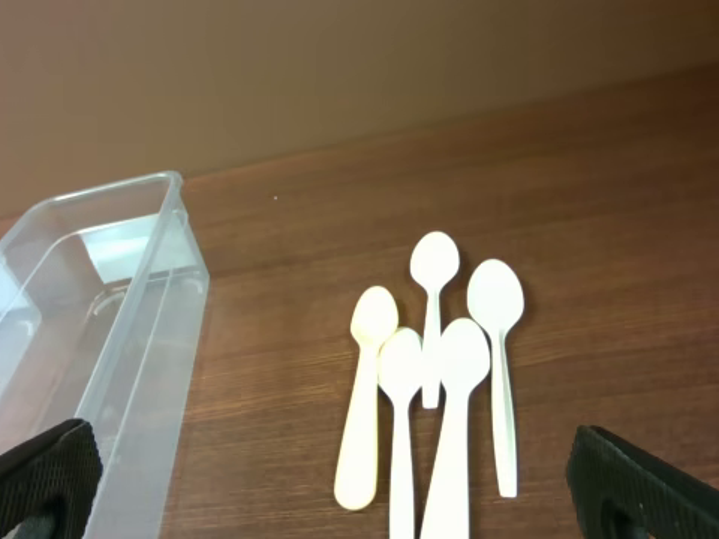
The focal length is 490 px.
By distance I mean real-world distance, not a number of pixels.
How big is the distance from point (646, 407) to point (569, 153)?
0.995 ft

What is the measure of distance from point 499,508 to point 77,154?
0.604 m

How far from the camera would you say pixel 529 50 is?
22.64 inches

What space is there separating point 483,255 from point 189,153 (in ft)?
1.315

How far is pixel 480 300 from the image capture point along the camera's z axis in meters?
0.334

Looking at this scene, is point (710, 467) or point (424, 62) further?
point (424, 62)

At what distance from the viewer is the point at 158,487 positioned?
0.263 metres

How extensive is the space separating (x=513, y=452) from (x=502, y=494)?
0.024 m

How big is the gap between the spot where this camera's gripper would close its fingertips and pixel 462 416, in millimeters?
192

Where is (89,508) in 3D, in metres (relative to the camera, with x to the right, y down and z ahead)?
(-0.052, 0.046, 0.090)

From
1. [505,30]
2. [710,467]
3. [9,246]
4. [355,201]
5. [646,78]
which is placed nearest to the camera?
[710,467]

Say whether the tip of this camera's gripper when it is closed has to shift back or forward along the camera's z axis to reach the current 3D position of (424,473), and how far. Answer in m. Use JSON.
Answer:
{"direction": "forward", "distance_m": 0.161}

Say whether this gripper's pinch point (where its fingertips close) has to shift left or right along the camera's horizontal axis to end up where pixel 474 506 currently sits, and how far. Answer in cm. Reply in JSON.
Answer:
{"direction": "right", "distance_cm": 6.1}

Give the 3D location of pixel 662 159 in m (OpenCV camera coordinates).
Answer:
(0.278, -0.101, 0.458)

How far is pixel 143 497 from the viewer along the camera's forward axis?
25.0 cm

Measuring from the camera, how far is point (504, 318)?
1.053ft

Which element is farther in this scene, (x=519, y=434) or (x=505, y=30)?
(x=505, y=30)

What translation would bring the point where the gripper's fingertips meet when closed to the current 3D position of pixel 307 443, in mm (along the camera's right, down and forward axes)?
(-25, 67, 186)

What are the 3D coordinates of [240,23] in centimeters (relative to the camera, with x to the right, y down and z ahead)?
(-13.0, -27.0, 52.1)

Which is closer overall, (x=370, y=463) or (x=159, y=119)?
(x=370, y=463)

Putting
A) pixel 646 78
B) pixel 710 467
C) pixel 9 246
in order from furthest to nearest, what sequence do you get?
pixel 646 78, pixel 9 246, pixel 710 467

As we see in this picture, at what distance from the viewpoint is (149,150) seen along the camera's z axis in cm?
59.4

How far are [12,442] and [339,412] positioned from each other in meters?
0.224

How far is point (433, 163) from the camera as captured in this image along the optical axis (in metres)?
0.524

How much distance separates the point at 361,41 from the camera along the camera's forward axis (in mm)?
548

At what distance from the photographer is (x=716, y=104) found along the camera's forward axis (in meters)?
0.527

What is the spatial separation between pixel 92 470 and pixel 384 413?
0.214 meters
